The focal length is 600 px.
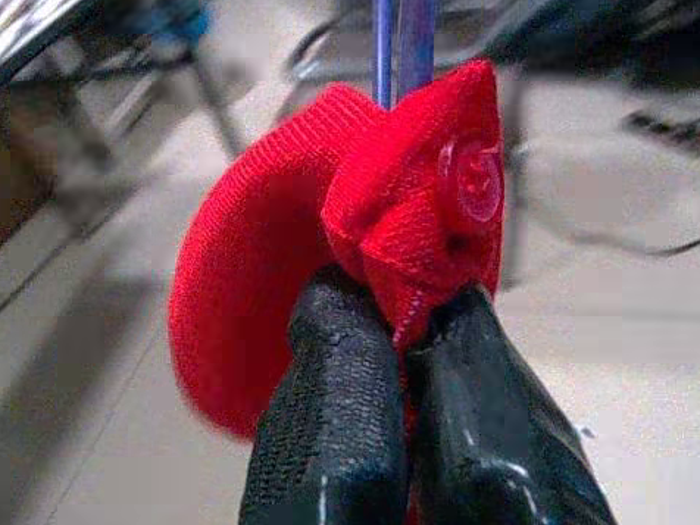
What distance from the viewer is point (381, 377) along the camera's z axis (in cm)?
6.4

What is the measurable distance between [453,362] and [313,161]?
34 millimetres

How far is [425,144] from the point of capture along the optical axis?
0.067 meters

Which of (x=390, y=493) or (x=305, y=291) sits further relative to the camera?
(x=305, y=291)

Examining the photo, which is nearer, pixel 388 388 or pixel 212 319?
pixel 388 388

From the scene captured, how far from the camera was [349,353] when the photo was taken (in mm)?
65

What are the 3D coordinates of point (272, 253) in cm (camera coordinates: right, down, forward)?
(-1.2, -0.1, 9.4)

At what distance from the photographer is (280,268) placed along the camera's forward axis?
0.313ft

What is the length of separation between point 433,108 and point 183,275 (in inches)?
2.18

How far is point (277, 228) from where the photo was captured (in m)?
0.091

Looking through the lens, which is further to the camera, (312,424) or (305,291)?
(305,291)

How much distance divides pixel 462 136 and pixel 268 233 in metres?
0.036

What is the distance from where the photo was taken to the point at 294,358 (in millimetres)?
70

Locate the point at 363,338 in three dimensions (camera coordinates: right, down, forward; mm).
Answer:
(2, 9, 67)

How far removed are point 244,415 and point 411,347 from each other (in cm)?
4.9

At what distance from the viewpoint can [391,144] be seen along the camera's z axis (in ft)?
0.226

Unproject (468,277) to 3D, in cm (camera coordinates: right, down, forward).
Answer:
(1.4, 0.2, 7.2)

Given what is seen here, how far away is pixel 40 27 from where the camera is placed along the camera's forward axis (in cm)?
74.2

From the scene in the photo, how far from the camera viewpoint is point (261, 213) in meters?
0.090
